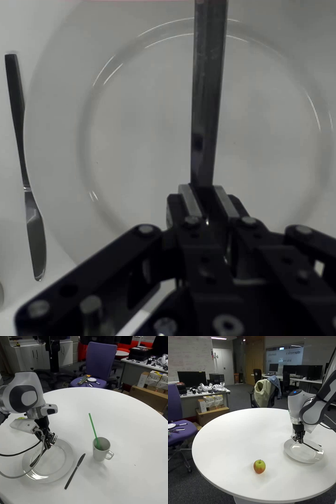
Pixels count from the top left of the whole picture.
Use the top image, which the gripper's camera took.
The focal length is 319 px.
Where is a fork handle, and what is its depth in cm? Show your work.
Position in the image: (208, 84)
Edge pixels: (192, 92), (220, 94)
Span in pixels = √((220 − 192)² + (94 − 92)²) = 28 px
Real span ≈ 1.4 cm
Depth = focal length × real span / span in pixels = 319 × 1.4 / 28 = 15.9 cm
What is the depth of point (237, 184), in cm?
23.0
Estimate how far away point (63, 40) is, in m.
0.224
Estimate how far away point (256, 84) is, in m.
0.214
